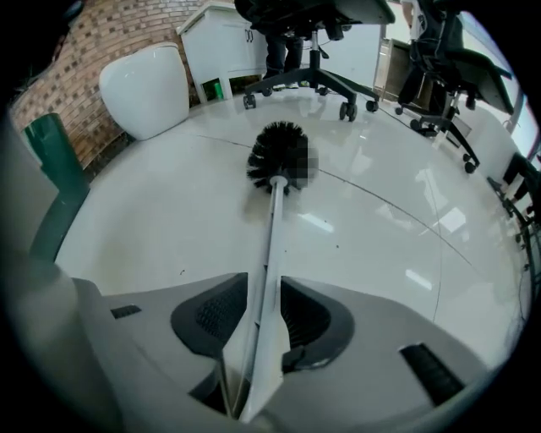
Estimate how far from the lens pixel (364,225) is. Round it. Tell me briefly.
Pixel (364,225) lies at roughly 13cm from the camera.

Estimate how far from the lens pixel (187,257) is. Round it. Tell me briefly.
Pixel (187,257) lies at roughly 13cm from the camera.

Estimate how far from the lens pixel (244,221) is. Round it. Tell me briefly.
Pixel (244,221) lies at roughly 15cm from the camera.

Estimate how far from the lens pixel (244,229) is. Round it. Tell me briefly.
Pixel (244,229) lies at roughly 15cm from the camera.

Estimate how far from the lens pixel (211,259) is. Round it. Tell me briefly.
Pixel (211,259) lies at roughly 13cm from the camera.

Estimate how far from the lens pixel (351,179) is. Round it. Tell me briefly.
Pixel (351,179) lies at roughly 18cm from the camera.

